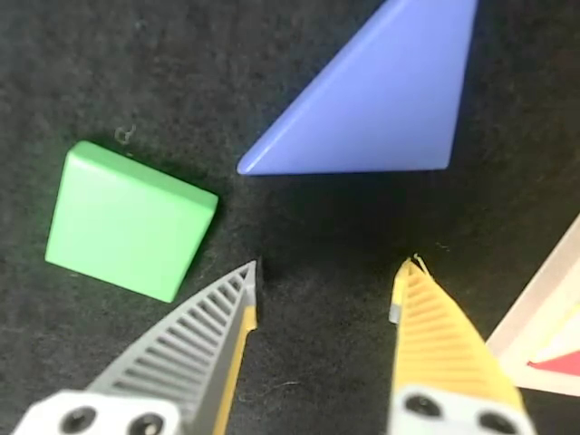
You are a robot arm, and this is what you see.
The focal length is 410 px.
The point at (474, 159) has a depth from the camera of 100 mm.
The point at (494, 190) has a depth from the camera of 105 mm.
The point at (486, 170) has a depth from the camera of 102 mm.
